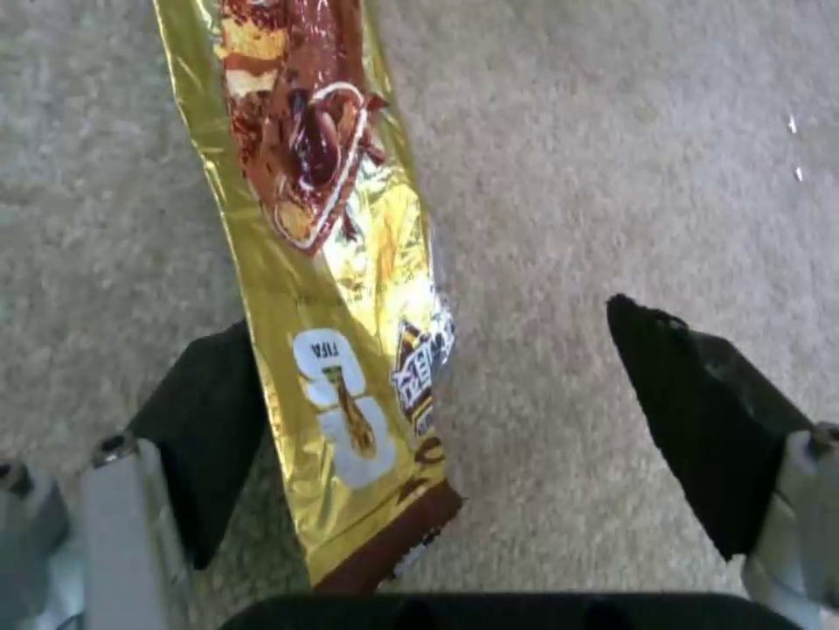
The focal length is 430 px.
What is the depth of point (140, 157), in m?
0.112
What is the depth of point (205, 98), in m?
0.110
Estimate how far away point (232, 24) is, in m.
0.119
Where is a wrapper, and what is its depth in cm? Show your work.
Pixel: (280, 81)
Opposite edges: (244, 300), (430, 248)
Apparent span = √((430 − 244)² + (300 − 248)²) = 193 px
Physical span ≈ 5.4 cm
Distance from the camera = focal length × physical span ÷ apparent span = 430 × 5.4 ÷ 193 = 12.0 cm
